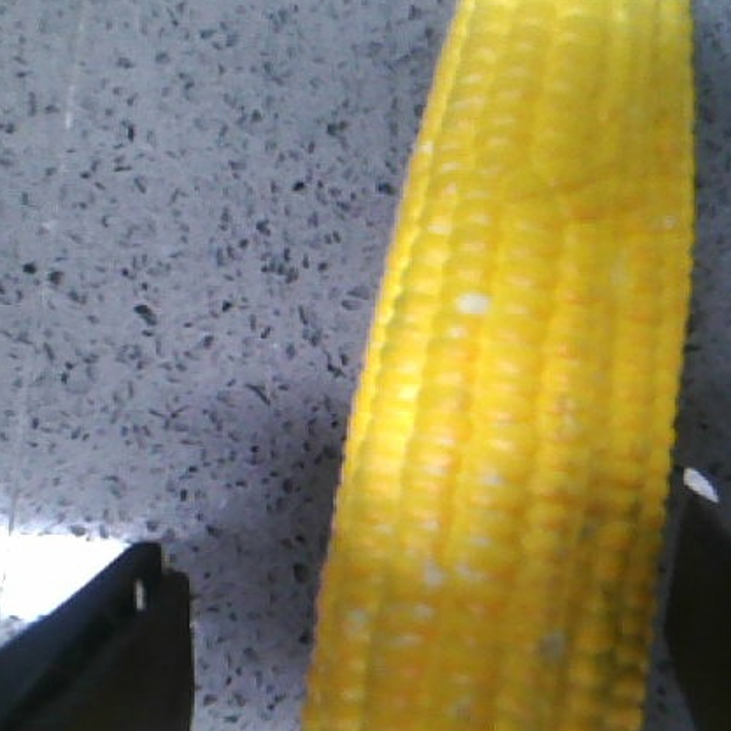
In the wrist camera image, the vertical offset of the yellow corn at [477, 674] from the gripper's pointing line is 0.005 m down.
